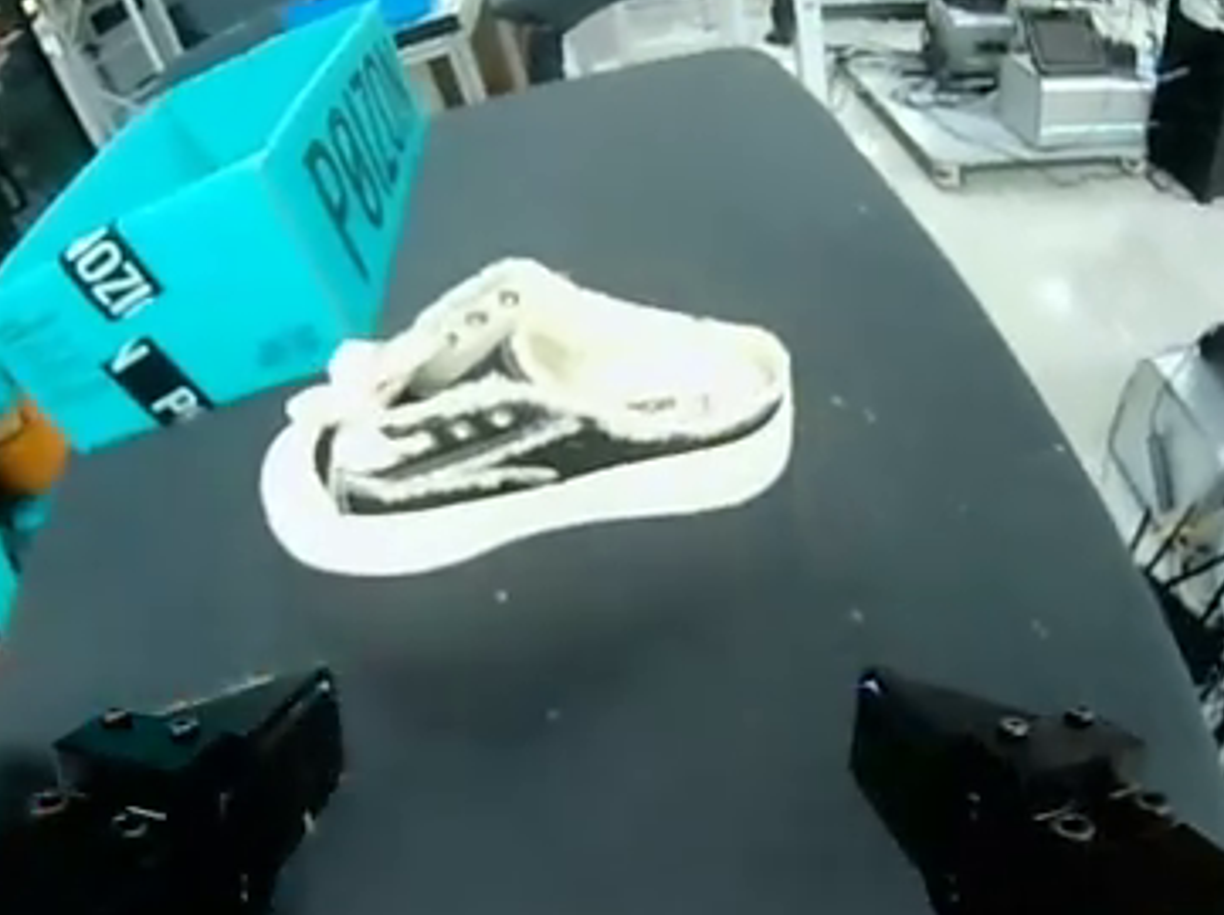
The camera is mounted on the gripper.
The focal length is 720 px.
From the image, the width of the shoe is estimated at 12cm.
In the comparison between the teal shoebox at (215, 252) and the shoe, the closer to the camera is the shoe.
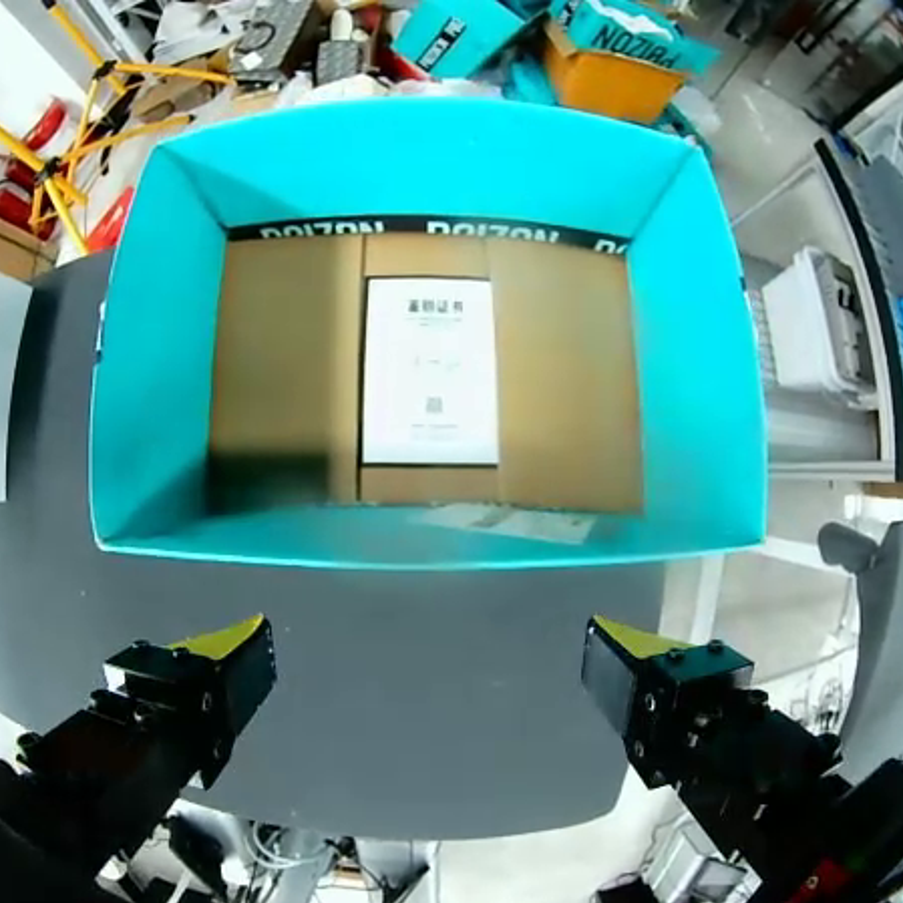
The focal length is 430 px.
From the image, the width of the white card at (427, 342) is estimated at 11cm.
